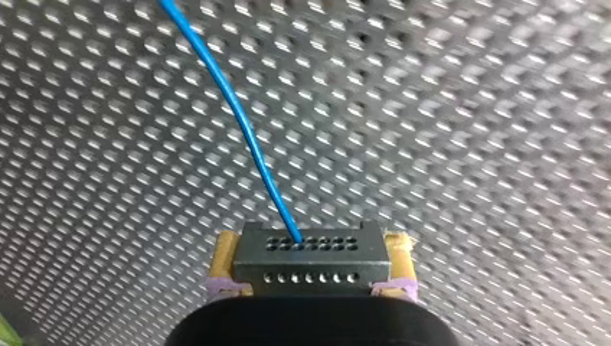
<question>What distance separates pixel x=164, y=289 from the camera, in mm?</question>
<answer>405 mm</answer>
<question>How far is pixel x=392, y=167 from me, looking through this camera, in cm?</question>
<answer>27.4 cm</answer>
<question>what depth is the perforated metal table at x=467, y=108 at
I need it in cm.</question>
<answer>24.0 cm</answer>
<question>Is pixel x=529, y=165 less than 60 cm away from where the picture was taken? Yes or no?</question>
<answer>yes</answer>
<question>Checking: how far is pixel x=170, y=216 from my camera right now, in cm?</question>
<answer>34.4 cm</answer>
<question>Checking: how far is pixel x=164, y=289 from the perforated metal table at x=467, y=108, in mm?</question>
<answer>309 mm</answer>
